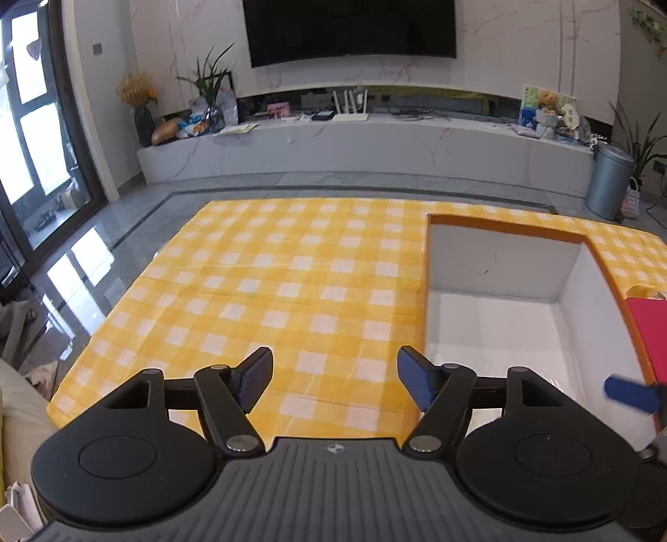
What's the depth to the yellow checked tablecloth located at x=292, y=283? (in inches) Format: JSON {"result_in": 17.6}
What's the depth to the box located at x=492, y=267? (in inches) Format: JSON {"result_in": 14.2}
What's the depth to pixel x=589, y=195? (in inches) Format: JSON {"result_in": 52.6}
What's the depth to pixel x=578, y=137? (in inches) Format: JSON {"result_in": 52.1}
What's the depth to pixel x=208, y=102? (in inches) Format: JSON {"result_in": 67.6}
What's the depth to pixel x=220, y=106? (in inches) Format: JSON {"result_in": 71.5}
